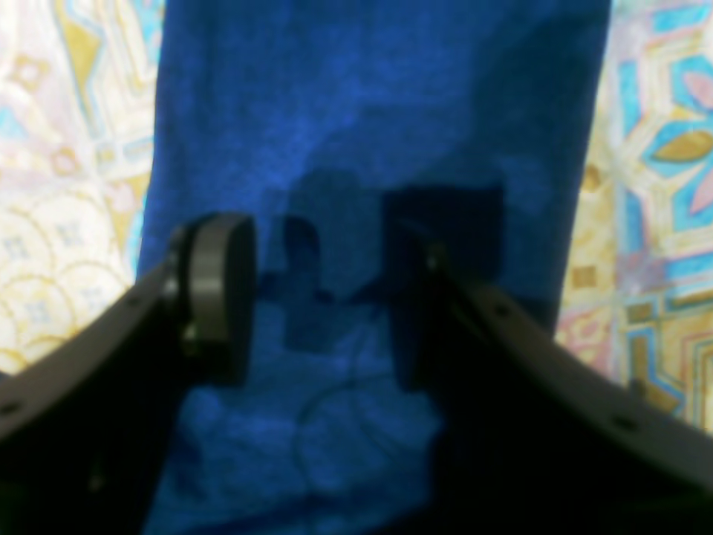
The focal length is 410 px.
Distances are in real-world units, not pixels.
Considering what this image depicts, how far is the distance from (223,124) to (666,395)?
0.184 metres

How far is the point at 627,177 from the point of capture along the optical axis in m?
0.144

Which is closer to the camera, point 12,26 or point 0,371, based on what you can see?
point 12,26

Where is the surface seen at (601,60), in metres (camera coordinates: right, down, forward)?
(0.073, -0.062, 0.131)

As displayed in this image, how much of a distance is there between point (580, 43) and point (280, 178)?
0.319 feet

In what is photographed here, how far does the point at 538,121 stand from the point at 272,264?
0.091m

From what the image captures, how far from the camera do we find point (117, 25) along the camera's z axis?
0.442 feet

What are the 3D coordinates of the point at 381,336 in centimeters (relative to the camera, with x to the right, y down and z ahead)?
(0.8, 2.3, 13.9)

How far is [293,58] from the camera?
0.122 m

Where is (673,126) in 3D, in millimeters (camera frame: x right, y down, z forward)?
(100, -45, 141)

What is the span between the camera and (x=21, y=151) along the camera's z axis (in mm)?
144

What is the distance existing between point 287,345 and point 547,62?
0.117 metres

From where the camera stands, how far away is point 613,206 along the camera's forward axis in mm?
146

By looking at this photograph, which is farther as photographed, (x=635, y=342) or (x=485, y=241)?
(x=635, y=342)

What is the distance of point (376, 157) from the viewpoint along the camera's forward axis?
0.417ft

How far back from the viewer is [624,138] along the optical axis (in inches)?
5.56

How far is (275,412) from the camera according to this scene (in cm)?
14.6

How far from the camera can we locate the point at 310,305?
13.6 cm

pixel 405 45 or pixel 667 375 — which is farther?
pixel 667 375

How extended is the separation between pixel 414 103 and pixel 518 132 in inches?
1.22

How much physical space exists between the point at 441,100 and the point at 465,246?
0.044 m
